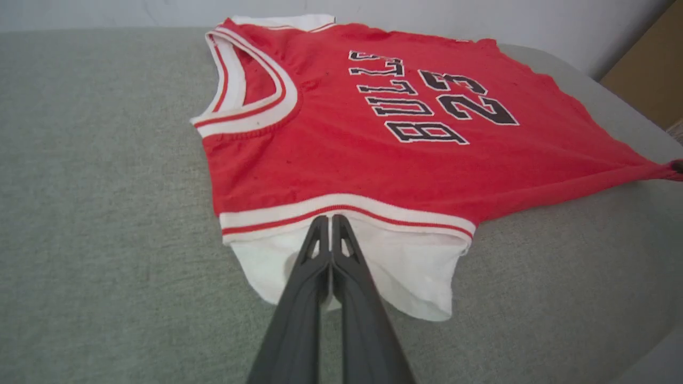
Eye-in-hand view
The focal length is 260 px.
Input: what depth is pixel column 232, row 152 at
Output: 173 mm
Input: If you measured from the camera, would pixel column 548, row 241 or pixel column 177, row 78 be closer?
Output: pixel column 548, row 241
Input: Estimate the distance between the camera and pixel column 188, row 203.
Output: 161 mm
Input: Checking: how far is pixel column 609, row 243 from my camera right now?
Output: 201 mm
Input: 430 mm: is pixel column 338, row 68 farther than that from the camera?
Output: no
Input: i need the depth for pixel column 160, row 296
Output: 132 mm
Input: Compute the norm of the vector from pixel column 188, row 203 to pixel column 338, row 68.
Output: 199 mm
